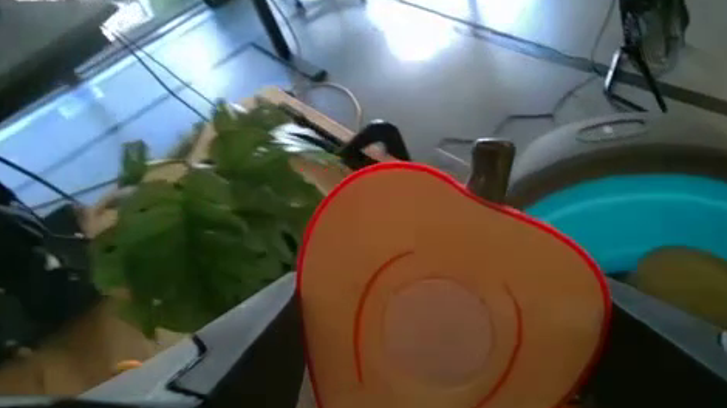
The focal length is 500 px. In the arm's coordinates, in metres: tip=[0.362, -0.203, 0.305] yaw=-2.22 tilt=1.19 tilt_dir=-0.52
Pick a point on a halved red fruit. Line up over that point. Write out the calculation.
Halved red fruit: at (446, 309)
Where the gripper would land: (448, 287)
Error right in the image ≈ 0.003 m
Error up in the image ≈ -0.017 m
Image right, in the arm's axes = (cos(yaw), sin(yaw)) = (cos(-2.22), sin(-2.22)) = (-0.605, -0.797)
Image up, in the arm's axes = (-sin(yaw), cos(yaw)) = (0.797, -0.605)
Move = error right · image right + error up · image up = 0.003 · (-0.605, -0.797) + (-0.017) · (0.797, -0.605) = (-0.015, 0.008) m
Goal = tip + move = (0.362, -0.203) + (-0.015, 0.008) = (0.347, -0.195) m
Length of the move = √((-0.015)² + 0.008²) = 0.017 m
Lined up before moving (within 0.02 m)? 0.017 < 0.02, so yes
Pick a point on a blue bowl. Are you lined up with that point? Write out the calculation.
Blue bowl: at (699, 226)
Where the gripper would land: (448, 287)
Error right in the image ≈ 0.102 m
Error up in the image ≈ 0.099 m
Image right, in the arm's axes = (cos(yaw), sin(yaw)) = (cos(-2.22), sin(-2.22)) = (-0.605, -0.797)
Image up, in the arm's axes = (-sin(yaw), cos(yaw)) = (0.797, -0.605)
Move = error right · image right + error up · image up = 0.102 · (-0.605, -0.797) + 0.099 · (0.797, -0.605) = (0.017, -0.141) m
Goal = tip + move = (0.362, -0.203) + (0.017, -0.141) = (0.379, -0.344) m
Length of the move = √(0.017² + (-0.141)²) = 0.142 m
Lined up (within 0.02 m)? 0.142 ≥ 0.02, so no
